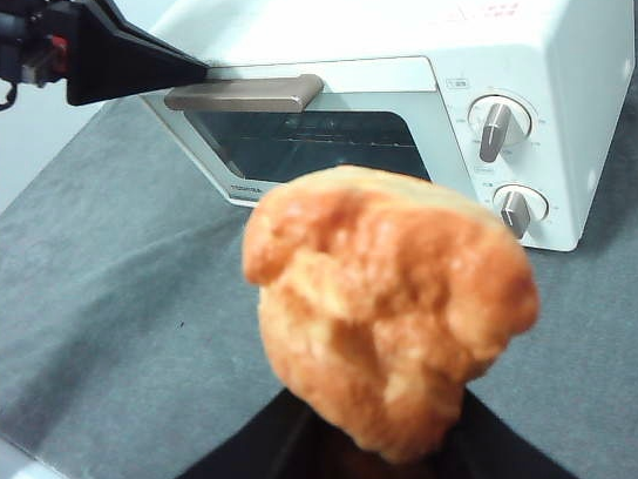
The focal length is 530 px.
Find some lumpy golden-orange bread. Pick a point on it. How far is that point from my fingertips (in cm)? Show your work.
Where the fingertips would meet: pixel (376, 370), depth ≈ 12.3 cm
Lumpy golden-orange bread: pixel (392, 316), depth ≈ 8.1 cm
Ahead = object depth - fingertip depth = 8.1 - 12.3 = -4.2 cm
Right of the fingertips ≈ 0.2 cm
Down from the fingertips ≈ -1.8 cm
Total distance = √(ahead² + right² + down²) = √((-4.2)² + 0.2² + (-1.8)²) = 4.6 cm
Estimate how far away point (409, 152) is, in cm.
37.9
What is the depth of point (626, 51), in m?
0.42
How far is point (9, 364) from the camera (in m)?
0.60
